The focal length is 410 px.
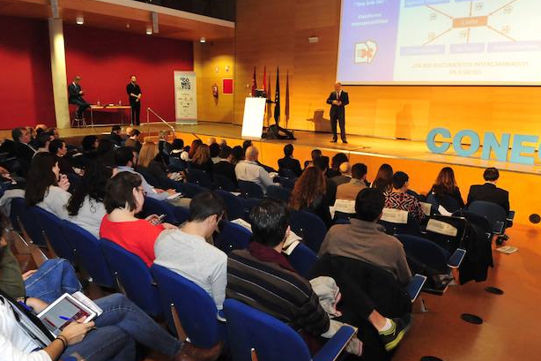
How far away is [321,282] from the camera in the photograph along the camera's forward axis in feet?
6.97

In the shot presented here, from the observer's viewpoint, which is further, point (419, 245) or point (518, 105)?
point (518, 105)

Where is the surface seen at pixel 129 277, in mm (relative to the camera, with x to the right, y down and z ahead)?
(-885, 611, 2634)

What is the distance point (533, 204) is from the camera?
19.5 ft

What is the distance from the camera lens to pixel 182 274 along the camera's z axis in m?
2.29

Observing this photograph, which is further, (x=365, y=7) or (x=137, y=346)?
(x=365, y=7)

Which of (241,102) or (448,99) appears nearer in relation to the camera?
(448,99)

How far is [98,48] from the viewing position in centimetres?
1386

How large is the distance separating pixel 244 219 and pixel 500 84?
24.6 ft

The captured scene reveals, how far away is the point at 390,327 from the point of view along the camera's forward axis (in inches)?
88.0

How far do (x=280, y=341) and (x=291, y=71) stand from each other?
12201 mm

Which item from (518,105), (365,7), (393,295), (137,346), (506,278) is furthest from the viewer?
(365,7)

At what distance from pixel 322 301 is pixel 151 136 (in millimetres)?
9541

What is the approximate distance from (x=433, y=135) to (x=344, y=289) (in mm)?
6319

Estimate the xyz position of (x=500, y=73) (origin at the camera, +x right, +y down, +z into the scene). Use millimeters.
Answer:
(5070, -2343, 8695)

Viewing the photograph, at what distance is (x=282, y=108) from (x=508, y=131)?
22.9 ft

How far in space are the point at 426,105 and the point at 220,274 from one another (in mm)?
9400

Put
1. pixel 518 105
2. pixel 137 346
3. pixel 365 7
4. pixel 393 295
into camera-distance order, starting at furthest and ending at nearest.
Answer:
pixel 365 7 → pixel 518 105 → pixel 137 346 → pixel 393 295

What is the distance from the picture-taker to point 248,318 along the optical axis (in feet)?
5.88

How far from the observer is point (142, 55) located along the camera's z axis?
15.0 metres

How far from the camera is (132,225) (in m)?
2.73

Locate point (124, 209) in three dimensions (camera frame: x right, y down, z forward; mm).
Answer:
(-956, 193, 2763)

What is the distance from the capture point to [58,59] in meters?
12.0
